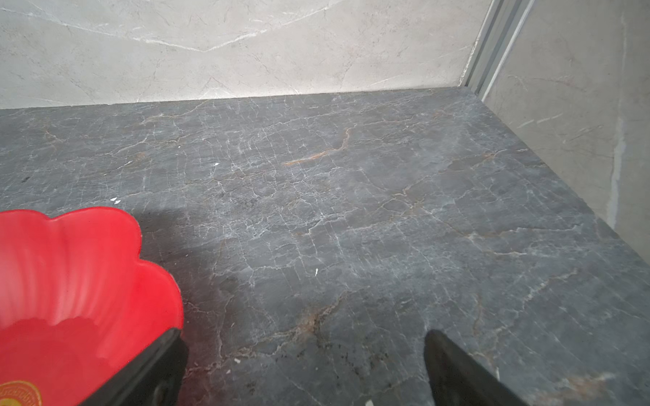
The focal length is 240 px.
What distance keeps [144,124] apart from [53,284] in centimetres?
24.6

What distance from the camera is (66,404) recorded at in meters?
0.14

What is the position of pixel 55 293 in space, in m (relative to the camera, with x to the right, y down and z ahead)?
(-0.196, 0.062, 0.165)

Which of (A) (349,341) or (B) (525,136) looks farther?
(B) (525,136)

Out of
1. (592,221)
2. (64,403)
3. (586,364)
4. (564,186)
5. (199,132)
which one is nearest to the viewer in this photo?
(64,403)

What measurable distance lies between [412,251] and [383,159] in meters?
0.12

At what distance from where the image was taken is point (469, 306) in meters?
0.19

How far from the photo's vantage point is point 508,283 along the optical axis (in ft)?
0.65

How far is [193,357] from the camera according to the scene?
15.8 cm

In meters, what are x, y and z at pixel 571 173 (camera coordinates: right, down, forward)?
(0.297, -0.034, 0.318)

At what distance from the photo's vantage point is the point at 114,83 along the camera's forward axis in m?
0.37

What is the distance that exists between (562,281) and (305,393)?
0.21 m

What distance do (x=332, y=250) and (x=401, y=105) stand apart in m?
0.26

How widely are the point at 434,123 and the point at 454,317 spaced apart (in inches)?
9.71

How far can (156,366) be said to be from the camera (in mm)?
73

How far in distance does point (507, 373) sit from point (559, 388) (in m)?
0.03

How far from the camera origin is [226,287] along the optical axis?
189mm

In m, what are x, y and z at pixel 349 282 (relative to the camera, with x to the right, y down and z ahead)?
(0.019, 0.058, 0.196)

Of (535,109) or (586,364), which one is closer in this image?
(586,364)

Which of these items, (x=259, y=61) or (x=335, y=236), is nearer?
(x=335, y=236)

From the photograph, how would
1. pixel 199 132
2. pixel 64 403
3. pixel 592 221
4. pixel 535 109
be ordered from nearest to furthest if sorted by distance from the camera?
pixel 64 403 < pixel 592 221 < pixel 199 132 < pixel 535 109

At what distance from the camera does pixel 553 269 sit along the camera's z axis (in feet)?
0.68

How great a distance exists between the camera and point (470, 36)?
396 millimetres
